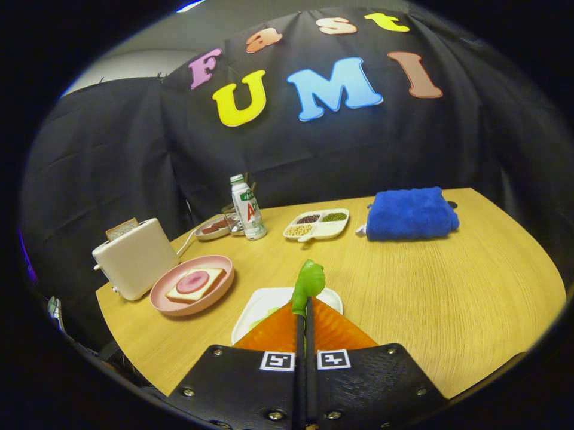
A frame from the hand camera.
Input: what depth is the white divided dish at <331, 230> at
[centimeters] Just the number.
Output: 44.8
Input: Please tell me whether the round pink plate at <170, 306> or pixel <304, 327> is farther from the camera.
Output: round pink plate at <170, 306>
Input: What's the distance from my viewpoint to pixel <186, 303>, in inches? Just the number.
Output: 11.6
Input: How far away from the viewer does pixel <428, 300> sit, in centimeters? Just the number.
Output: 17.2
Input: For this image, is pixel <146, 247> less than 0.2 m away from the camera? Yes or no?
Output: No.
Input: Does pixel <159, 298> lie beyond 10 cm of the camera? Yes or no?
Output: Yes.
